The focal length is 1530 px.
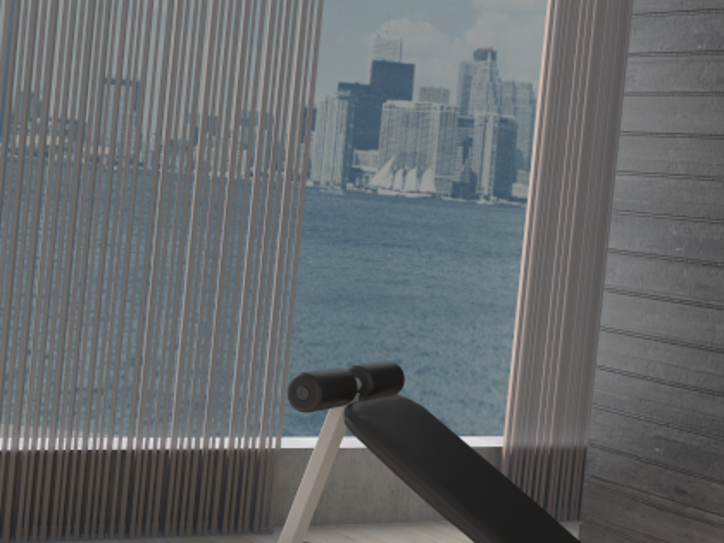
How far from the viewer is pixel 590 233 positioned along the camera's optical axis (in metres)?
5.60

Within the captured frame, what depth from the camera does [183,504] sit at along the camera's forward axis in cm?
475

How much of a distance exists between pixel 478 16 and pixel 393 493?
29.6 metres

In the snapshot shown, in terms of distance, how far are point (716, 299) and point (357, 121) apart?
97.4 feet

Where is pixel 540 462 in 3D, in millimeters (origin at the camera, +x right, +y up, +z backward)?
(632, -682, -5548)

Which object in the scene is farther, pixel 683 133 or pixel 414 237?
pixel 414 237

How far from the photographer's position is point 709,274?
465 cm

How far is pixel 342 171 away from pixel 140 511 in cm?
2959

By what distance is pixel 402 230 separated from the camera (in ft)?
112

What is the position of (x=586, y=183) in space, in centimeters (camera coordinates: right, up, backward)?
(80, 32, -554)

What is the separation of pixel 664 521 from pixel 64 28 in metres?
2.33

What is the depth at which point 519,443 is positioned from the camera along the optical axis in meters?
5.52

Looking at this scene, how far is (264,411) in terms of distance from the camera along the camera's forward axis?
4892 millimetres

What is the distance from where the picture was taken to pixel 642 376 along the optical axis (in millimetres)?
4865

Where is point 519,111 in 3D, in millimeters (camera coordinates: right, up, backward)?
(3491, 3575, -34326)

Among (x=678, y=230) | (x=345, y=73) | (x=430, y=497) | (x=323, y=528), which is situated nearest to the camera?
(x=430, y=497)

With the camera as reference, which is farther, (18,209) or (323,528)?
(323,528)

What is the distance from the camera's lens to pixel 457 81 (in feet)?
112

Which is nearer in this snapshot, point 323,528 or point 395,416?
point 395,416

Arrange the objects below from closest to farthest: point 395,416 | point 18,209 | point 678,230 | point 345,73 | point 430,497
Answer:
point 430,497
point 395,416
point 18,209
point 678,230
point 345,73

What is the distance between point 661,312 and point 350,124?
29.5 metres

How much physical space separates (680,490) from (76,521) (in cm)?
182

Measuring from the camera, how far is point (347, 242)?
34.2 m
